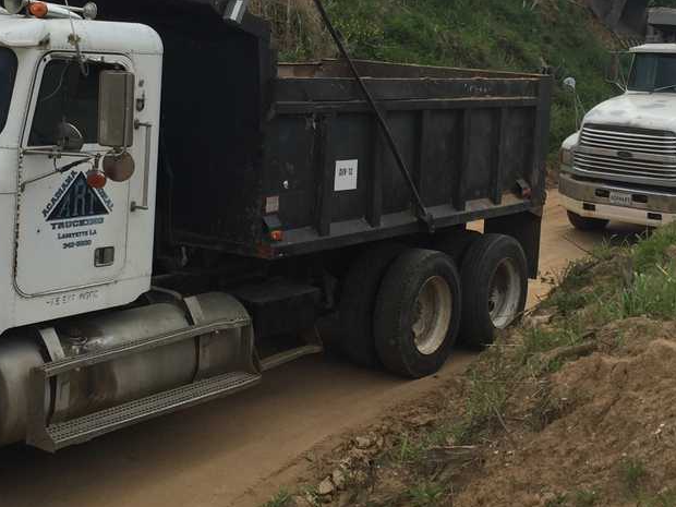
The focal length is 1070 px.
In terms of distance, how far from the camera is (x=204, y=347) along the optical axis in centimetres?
644

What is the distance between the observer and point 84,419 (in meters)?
5.75

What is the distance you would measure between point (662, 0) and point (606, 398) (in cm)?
2443

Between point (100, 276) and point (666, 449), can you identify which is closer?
point (666, 449)

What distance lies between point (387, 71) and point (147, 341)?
416 cm

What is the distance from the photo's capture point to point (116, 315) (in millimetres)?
6094

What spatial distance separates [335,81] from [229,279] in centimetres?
146

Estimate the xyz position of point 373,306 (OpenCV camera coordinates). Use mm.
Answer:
(261, 382, 7878)

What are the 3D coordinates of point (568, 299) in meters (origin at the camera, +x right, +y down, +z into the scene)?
(1.74, 0.34, 8.12)

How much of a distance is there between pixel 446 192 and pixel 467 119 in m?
0.59

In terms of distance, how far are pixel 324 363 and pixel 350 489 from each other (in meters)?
2.47

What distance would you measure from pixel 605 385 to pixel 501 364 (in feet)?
5.30

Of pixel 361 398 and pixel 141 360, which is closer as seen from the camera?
pixel 141 360

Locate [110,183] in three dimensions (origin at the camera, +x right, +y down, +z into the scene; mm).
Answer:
(-1232, -382, 5820)

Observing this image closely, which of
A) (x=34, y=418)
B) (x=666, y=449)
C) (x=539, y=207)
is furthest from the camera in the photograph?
(x=539, y=207)

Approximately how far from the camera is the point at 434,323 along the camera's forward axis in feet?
27.5

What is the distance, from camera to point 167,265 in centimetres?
686

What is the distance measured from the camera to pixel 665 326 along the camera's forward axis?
583 cm

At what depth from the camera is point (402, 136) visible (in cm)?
759

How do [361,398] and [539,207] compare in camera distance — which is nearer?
[361,398]

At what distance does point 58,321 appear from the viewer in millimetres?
5885

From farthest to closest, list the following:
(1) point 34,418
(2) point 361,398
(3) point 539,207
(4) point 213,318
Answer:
(3) point 539,207 → (2) point 361,398 → (4) point 213,318 → (1) point 34,418

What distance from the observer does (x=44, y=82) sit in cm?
540
